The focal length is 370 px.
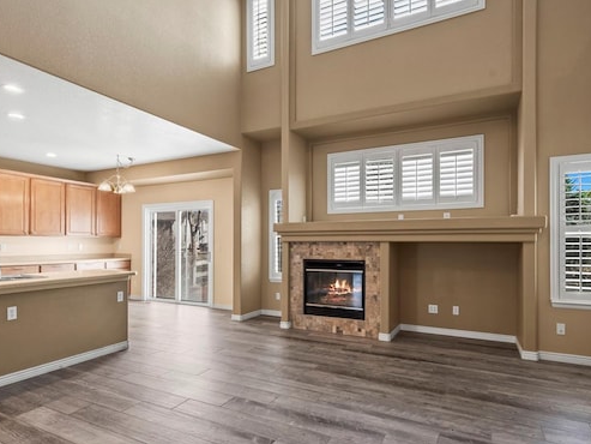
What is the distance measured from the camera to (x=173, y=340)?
186 inches

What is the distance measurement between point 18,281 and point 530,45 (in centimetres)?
581

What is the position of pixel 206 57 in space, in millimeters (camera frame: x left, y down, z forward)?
(1286, -2374, 5374)

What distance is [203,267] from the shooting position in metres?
7.30

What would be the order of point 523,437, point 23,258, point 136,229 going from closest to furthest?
point 523,437 → point 23,258 → point 136,229

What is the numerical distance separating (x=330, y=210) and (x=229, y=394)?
11.4ft

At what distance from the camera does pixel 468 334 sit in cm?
495

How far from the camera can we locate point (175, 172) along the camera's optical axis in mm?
6710

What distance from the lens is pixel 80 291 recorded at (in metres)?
3.97

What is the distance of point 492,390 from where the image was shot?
10.4 ft

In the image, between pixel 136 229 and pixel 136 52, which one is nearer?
pixel 136 52

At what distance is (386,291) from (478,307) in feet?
4.19

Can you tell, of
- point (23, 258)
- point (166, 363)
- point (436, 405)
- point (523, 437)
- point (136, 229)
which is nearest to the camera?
point (523, 437)

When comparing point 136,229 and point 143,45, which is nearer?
point 143,45

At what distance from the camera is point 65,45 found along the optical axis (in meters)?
3.45

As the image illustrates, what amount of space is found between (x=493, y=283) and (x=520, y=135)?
1891 millimetres

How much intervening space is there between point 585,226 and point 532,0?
2.52 meters

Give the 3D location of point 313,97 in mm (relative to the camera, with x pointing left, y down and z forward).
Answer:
(-262, -1825, 5499)

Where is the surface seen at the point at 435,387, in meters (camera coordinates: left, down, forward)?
(-1.25, 1.48, 3.26)

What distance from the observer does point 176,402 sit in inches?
113

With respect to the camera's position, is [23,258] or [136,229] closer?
[23,258]

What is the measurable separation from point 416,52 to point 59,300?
16.8ft

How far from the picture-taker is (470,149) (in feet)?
16.4
